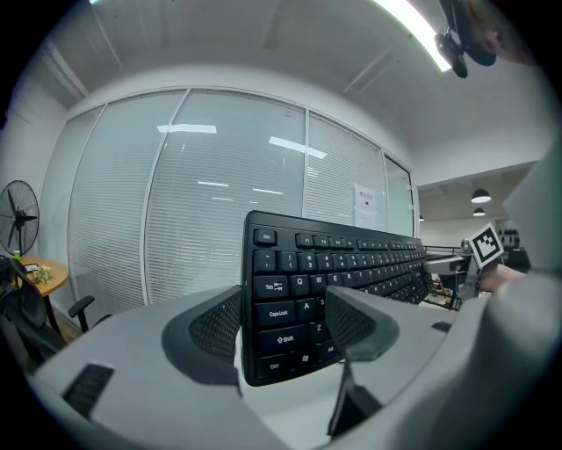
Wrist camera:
* **the keyboard at (307, 280) camera distance (inches):** 4
* **larger camera distance the point at (301, 125) or the point at (358, 150):** point at (358, 150)
* **the point at (199, 272) depth (from camera) (inches):** 29
* **the point at (383, 133) depth (inches):** 55
